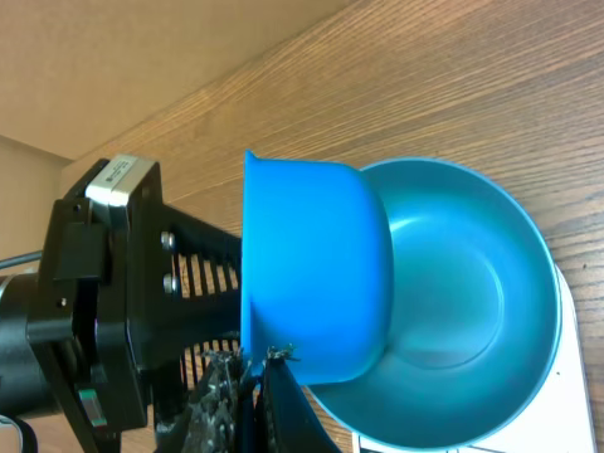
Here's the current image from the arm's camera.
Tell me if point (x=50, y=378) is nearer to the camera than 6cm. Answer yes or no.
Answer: no
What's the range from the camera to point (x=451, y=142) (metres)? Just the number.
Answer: 0.353
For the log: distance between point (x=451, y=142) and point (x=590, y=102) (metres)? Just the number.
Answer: 0.093
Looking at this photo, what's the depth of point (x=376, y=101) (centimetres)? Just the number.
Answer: 40.4
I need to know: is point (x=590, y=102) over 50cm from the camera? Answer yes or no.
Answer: no
